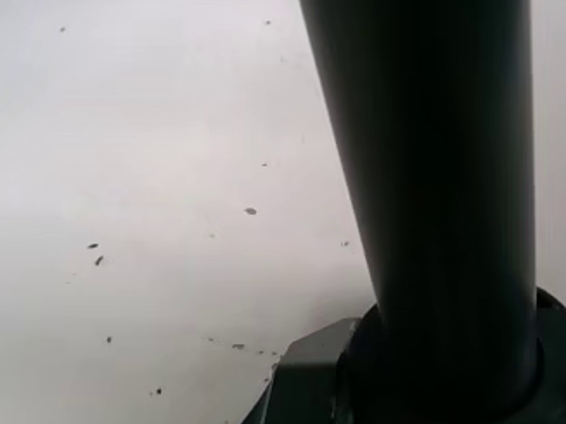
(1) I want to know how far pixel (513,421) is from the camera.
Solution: 6.7 centimeters
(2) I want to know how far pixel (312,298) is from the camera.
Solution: 11.4 centimeters
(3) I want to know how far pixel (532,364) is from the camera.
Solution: 6.9 centimeters
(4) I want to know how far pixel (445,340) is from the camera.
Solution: 6.5 centimeters
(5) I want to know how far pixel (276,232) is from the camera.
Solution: 12.7 centimeters
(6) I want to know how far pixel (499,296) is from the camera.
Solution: 6.2 centimeters
